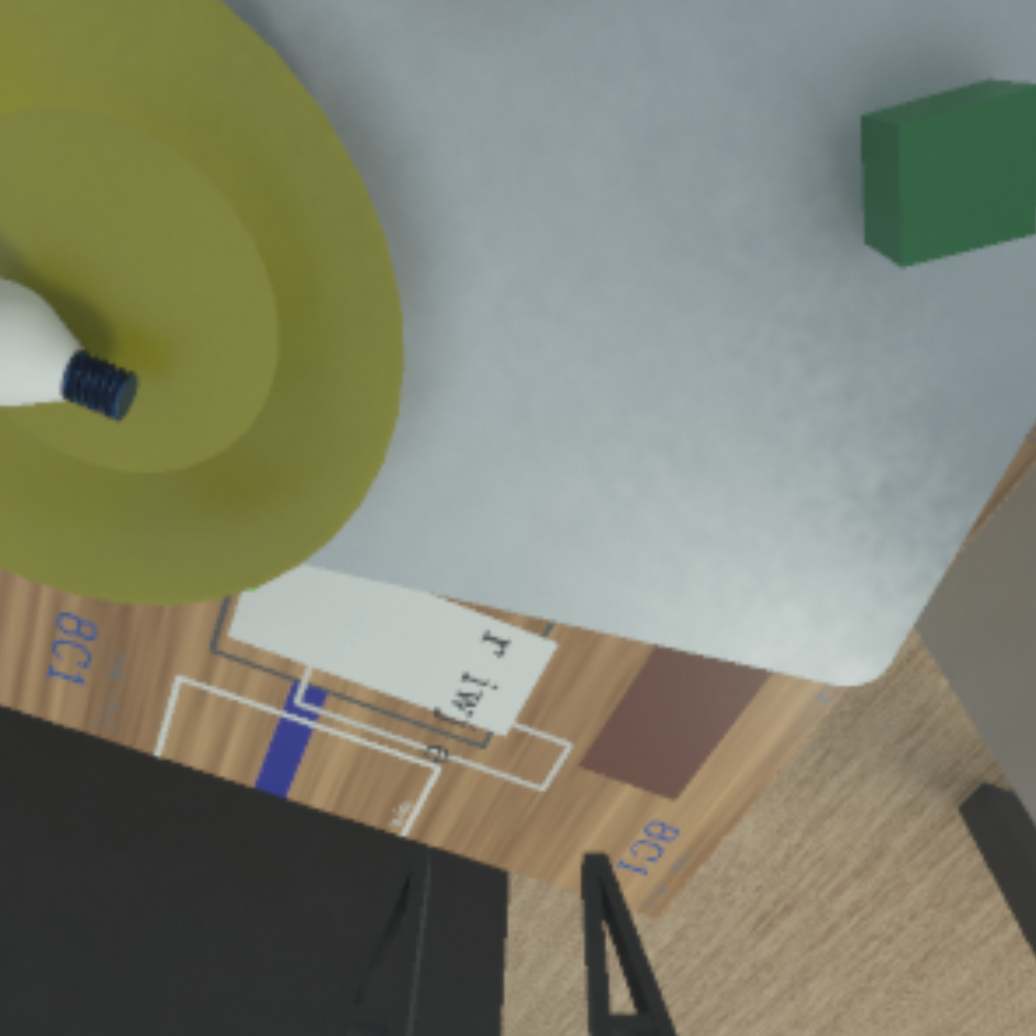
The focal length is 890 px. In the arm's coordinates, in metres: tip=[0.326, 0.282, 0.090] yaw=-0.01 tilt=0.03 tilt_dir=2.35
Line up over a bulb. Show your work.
Bulb: at (19, 351)
Going straight down, the gripper lands at: (528, 469)
Gap right in the picture ≈ -0.123 m
Gap up in the picture ≈ 0.038 m
Picture right, in the arm's axes = (cos(yaw), sin(yaw)) = (cos(-0.01), sin(-0.01)) = (1.000, -0.010)
Picture up, in the arm's axes = (-sin(yaw), cos(yaw)) = (0.010, 1.000)
Move = gap right × picture right + gap up × picture up = -0.123 × (1.000, -0.010) + 0.038 × (0.010, 1.000) = (-0.123, 0.039) m
New position = tip + move = (0.326, 0.282) + (-0.123, 0.039) = (0.203, 0.321) m
Distance to move = √((-0.123)² + 0.039²) = 0.129 m
Already lined up (within 0.02 m)? 0.129 ≥ 0.02, so no
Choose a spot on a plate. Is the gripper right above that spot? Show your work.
Plate: at (85, 194)
Going straight down, the gripper lands at: (528, 469)
Gap right in the picture ≈ -0.111 m
Gap up in the picture ≈ 0.069 m
Picture right, in the arm's axes = (cos(yaw), sin(yaw)) = (cos(-0.01), sin(-0.01)) = (1.000, -0.010)
Picture up, in the arm's axes = (-sin(yaw), cos(yaw)) = (0.010, 1.000)
Move = gap right × picture right + gap up × picture up = -0.111 × (1.000, -0.010) + 0.069 × (0.010, 1.000) = (-0.110, 0.070) m
New position = tip + move = (0.326, 0.282) + (-0.110, 0.070) = (0.216, 0.352) m
Distance to move = √((-0.110)² + 0.070²) = 0.130 m
Lined up (within 0.02 m)? 0.130 ≥ 0.02, so no
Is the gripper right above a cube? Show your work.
Cube: at (953, 169)
Going straight down, the gripper lands at: (528, 469)
Gap right in the picture ≈ 0.087 m
Gap up in the picture ≈ 0.083 m
Picture right, in the arm's axes = (cos(yaw), sin(yaw)) = (cos(-0.01), sin(-0.01)) = (1.000, -0.010)
Picture up, in the arm's axes = (-sin(yaw), cos(yaw)) = (0.010, 1.000)
Move = gap right × picture right + gap up × picture up = 0.087 × (1.000, -0.010) + 0.083 × (0.010, 1.000) = (0.088, 0.082) m
New position = tip + move = (0.326, 0.282) + (0.088, 0.082) = (0.414, 0.364) m
Distance to move = √(0.088² + 0.082²) = 0.120 m
Lined up (within 0.02 m)? 0.120 ≥ 0.02, so no
